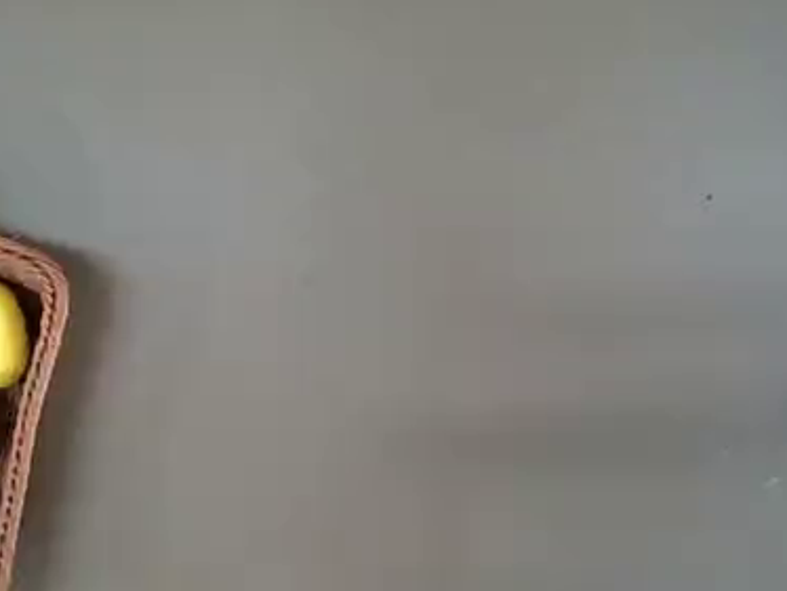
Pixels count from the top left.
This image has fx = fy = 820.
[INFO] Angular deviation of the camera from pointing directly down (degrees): 4
